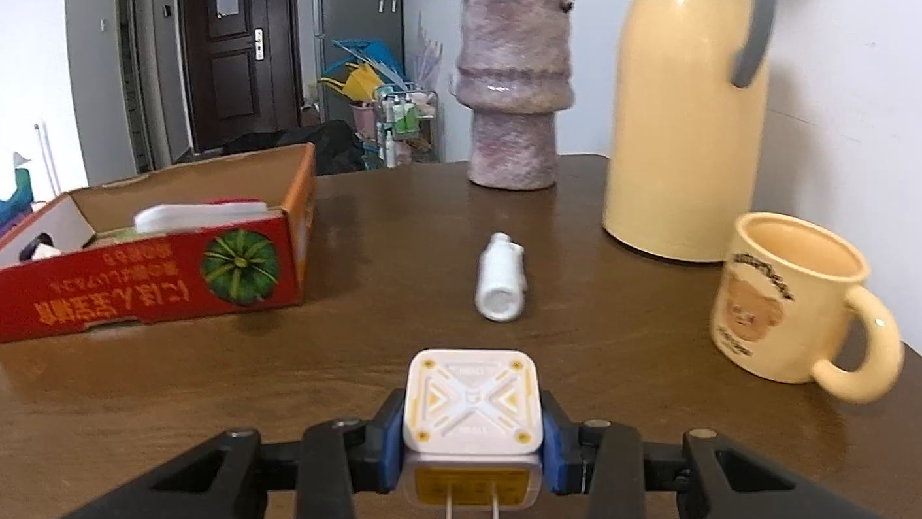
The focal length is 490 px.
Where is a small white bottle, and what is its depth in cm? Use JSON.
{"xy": [501, 276], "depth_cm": 32.4}
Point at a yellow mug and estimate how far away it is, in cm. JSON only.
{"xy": [797, 299], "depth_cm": 22.9}
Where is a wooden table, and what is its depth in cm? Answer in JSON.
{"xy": [144, 403], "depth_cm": 24.1}
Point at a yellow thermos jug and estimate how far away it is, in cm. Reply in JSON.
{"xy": [692, 89], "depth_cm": 33.0}
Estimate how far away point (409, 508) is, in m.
0.19
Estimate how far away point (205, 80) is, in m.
3.85
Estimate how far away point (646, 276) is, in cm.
37.8
